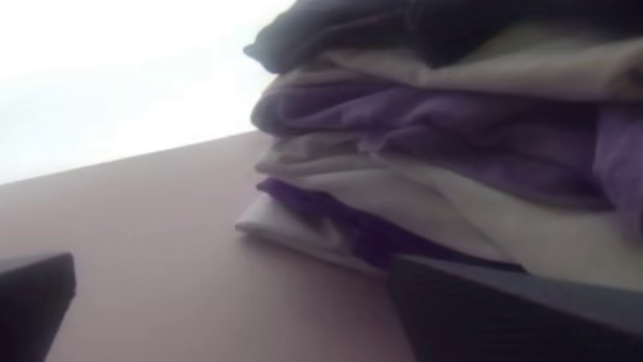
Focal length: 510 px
depth gap the spot at (81, 102) vs the spot at (399, 82):
40.4 cm
the spot at (2, 306) depth estimate:
7.0 cm
the spot at (332, 124) depth from viewpoint:
27.3 cm
viewer distance to the spot at (421, 343):
10.1 cm
